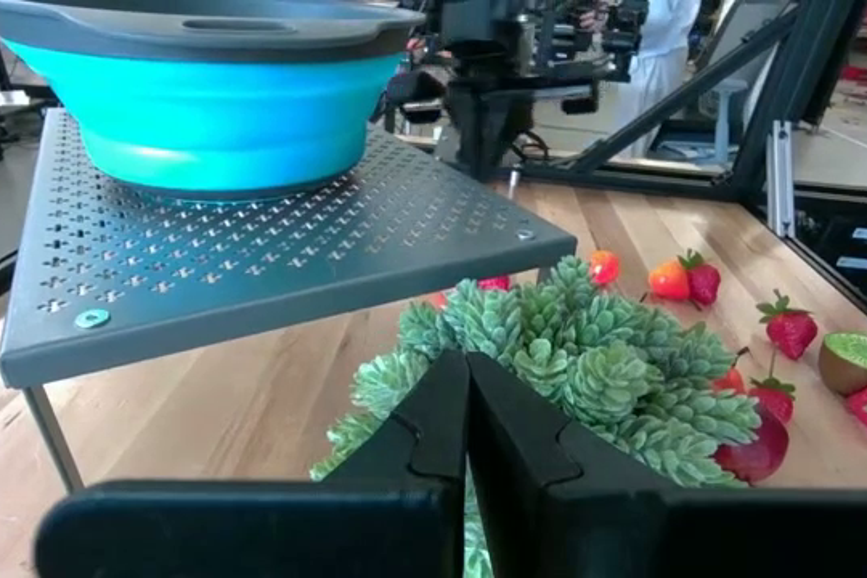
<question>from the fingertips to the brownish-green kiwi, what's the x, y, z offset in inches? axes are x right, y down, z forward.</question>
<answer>(12.3, 1.1, 10.3)</answer>
